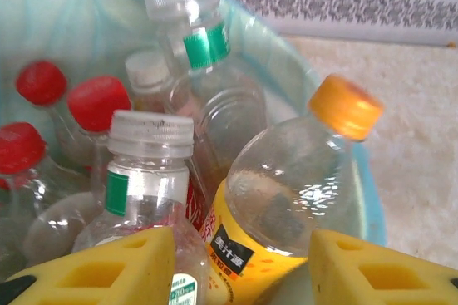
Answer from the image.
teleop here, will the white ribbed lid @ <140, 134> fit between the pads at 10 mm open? Nope
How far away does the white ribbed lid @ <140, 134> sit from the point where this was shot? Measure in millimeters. About 151 mm
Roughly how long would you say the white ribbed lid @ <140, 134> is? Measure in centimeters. About 3.9 cm
